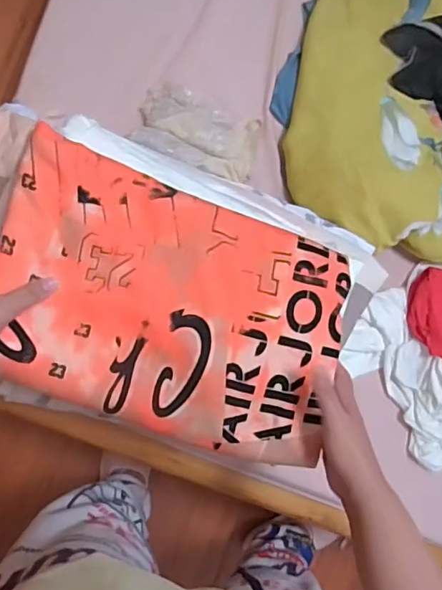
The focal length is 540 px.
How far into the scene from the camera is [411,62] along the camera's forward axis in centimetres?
80.0

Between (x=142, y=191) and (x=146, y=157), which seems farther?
(x=146, y=157)

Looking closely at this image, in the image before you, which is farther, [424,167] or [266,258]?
[424,167]

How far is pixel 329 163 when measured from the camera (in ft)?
2.60

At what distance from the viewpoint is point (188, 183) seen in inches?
25.37

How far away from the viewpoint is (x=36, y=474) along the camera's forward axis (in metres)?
1.26

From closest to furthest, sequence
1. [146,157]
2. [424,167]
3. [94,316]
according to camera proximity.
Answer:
1. [94,316]
2. [146,157]
3. [424,167]

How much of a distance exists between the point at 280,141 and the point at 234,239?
320 mm

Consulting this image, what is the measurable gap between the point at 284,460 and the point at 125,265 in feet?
0.89

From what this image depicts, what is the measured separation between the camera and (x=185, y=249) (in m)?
0.58

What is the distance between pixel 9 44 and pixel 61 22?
58.1 cm

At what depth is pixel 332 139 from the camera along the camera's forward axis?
2.620 feet

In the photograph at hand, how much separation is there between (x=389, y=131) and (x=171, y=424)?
524 millimetres

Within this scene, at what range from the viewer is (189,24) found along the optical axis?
2.695 feet

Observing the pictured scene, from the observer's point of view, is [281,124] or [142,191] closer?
[142,191]

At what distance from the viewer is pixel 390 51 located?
0.81 m

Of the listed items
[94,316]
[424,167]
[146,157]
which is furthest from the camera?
[424,167]

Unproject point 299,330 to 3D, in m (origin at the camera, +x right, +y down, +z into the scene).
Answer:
(0.087, 0.040, 0.591)

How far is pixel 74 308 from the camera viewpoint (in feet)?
1.82

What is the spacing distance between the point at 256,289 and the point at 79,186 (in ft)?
0.70

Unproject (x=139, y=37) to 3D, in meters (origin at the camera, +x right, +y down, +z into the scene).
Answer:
(-0.119, -0.371, 0.807)

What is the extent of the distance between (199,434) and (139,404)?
0.244 feet

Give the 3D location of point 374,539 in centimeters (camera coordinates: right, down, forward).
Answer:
(13.8, 22.1, 47.1)
